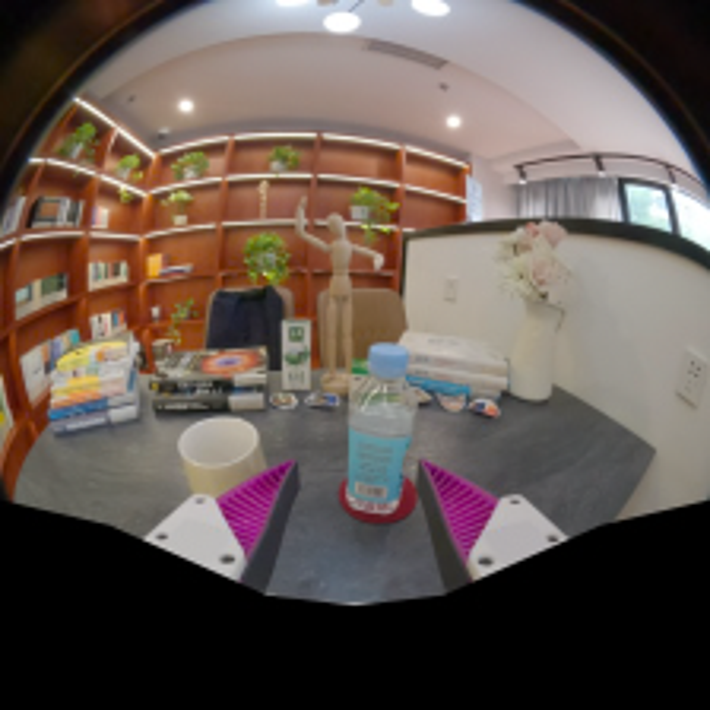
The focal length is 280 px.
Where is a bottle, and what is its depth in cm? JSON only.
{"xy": [381, 407], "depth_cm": 19.2}
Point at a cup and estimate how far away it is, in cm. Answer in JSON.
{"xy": [217, 454], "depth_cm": 25.2}
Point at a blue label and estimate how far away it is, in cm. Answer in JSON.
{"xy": [372, 461], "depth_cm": 20.2}
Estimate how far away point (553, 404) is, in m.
0.477
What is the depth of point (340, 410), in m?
0.452
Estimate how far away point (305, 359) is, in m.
0.494
